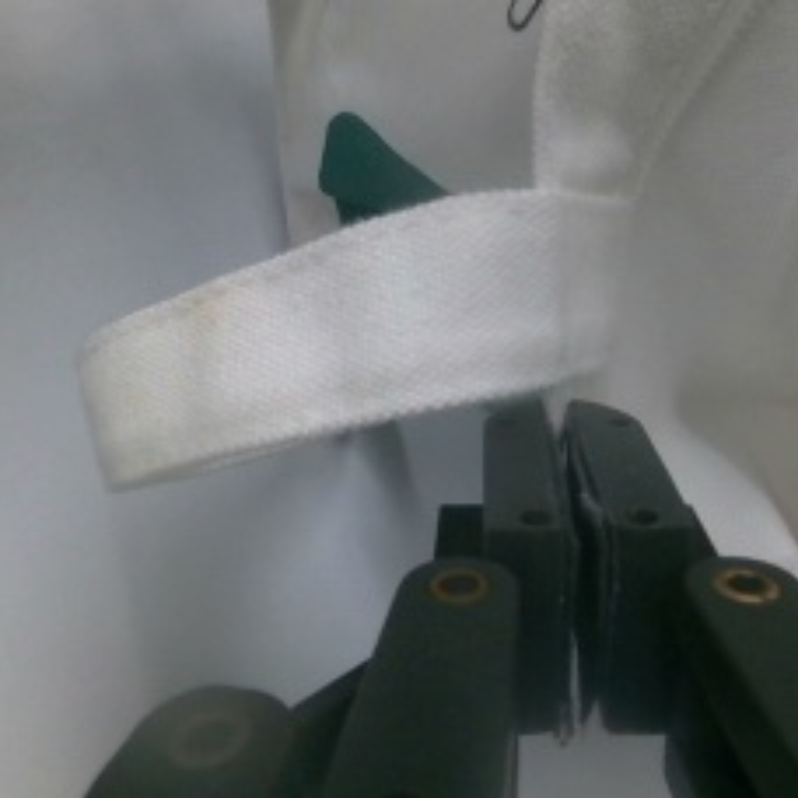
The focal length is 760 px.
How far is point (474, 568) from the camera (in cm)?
7.4
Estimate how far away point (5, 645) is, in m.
0.196
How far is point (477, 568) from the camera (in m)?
0.074
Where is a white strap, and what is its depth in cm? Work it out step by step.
Position in the image: (435, 309)
Edge pixels: (339, 236), (384, 423)
Apparent span = sqrt((384 - 339)^2 + (423 - 236)^2) = 192 px
True span: about 2.1 cm
Distance from the camera = focal length * true span / apparent span = 760 * 2.1 / 192 = 8.3 cm
